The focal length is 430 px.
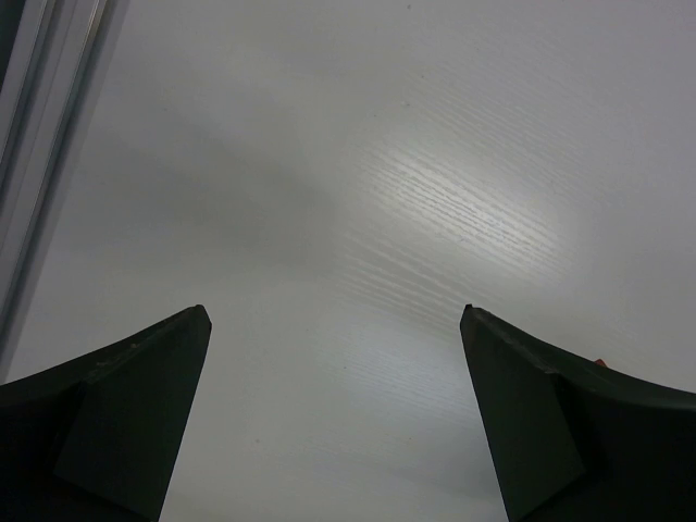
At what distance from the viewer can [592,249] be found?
30.1 centimetres

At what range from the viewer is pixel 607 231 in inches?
11.75

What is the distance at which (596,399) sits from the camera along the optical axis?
0.067 meters

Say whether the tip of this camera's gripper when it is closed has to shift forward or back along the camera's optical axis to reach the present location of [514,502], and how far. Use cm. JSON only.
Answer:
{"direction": "back", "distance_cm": 4.8}

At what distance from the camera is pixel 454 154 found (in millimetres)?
269

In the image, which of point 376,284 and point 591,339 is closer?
point 376,284

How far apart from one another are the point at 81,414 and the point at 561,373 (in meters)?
0.093

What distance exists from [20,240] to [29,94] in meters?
0.088

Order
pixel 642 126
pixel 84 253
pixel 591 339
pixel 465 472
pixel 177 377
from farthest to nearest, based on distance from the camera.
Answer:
1. pixel 465 472
2. pixel 591 339
3. pixel 642 126
4. pixel 84 253
5. pixel 177 377

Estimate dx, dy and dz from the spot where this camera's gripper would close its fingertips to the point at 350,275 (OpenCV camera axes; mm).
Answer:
(6, -9, 135)

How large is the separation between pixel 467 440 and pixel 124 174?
31.1 centimetres

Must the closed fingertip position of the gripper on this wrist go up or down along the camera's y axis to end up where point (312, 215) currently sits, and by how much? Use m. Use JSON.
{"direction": "up", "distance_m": 0.047}

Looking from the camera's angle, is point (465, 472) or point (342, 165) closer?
point (342, 165)

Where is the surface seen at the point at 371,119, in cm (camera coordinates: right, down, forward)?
(1.2, -8.6, 25.6)

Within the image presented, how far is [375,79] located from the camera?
0.821ft

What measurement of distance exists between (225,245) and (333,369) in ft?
0.377

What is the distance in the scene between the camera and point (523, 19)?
0.250 m

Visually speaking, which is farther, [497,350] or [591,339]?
[591,339]

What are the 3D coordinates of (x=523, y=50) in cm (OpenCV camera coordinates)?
(10.4, -12.8, 25.6)

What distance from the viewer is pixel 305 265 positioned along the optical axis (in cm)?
27.8

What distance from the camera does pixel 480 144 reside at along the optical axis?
0.884 ft

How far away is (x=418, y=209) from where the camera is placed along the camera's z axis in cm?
27.7

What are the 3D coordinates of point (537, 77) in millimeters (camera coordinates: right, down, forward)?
(115, -114, 261)

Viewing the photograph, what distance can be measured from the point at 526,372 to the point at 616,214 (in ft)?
0.842

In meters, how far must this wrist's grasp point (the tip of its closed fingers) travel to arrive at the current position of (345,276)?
0.135

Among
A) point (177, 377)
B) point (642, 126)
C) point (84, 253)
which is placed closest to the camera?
point (177, 377)

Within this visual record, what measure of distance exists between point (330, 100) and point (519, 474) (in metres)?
0.216
